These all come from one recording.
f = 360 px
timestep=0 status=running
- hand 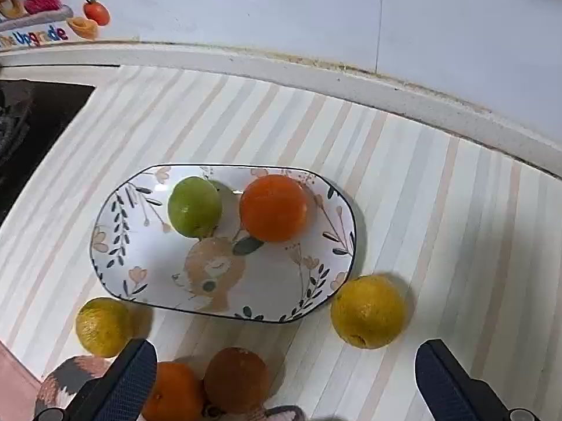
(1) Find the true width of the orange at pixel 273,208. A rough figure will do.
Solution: 6 centimeters
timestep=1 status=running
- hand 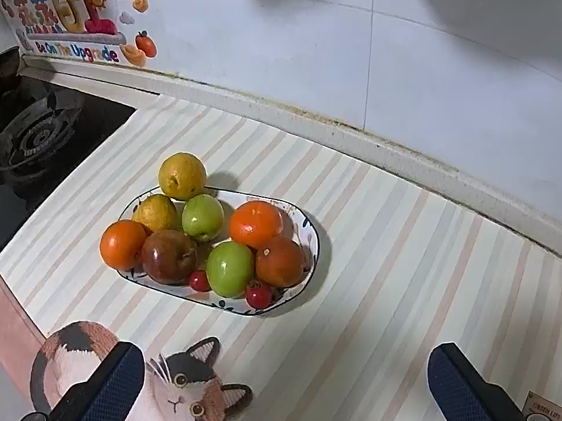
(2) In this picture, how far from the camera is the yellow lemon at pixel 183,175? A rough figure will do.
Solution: 43 centimeters
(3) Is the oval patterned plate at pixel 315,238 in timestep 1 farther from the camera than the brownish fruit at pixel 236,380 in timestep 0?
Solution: yes
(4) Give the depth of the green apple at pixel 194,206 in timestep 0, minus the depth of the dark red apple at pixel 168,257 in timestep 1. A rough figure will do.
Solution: -6 centimeters
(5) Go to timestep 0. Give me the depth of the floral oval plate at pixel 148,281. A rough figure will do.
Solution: 35 centimeters
